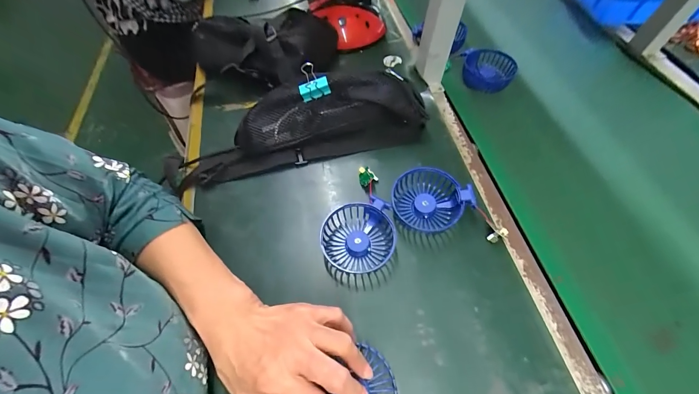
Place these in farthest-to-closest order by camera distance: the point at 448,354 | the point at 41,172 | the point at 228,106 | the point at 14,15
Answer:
the point at 14,15
the point at 228,106
the point at 448,354
the point at 41,172

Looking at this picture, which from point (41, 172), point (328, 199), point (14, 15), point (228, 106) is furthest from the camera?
point (14, 15)

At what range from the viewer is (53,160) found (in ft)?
0.82

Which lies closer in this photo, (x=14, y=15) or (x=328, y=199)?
(x=328, y=199)

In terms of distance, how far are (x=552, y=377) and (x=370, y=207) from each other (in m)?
0.26

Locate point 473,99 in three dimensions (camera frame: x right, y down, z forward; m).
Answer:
(0.229, -0.180, 0.545)

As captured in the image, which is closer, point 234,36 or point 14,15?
point 234,36

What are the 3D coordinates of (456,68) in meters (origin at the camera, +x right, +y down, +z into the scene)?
(0.197, -0.235, 0.540)

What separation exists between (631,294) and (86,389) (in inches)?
34.52

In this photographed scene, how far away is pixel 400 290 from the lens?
1.149 feet

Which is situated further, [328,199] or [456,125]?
[456,125]

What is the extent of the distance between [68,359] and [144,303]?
0.217 ft

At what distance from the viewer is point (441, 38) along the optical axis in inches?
17.54

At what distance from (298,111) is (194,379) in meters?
0.34

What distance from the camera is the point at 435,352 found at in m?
0.31

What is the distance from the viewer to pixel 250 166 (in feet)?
1.45

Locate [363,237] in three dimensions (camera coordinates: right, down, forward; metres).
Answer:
(0.017, 0.050, 0.363)

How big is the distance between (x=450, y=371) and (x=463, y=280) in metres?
0.10

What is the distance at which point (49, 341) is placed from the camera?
0.18m

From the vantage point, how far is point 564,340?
0.31 m

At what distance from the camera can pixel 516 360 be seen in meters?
0.30

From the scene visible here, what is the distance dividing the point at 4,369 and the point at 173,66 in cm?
88.5

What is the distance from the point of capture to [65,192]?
0.26 m
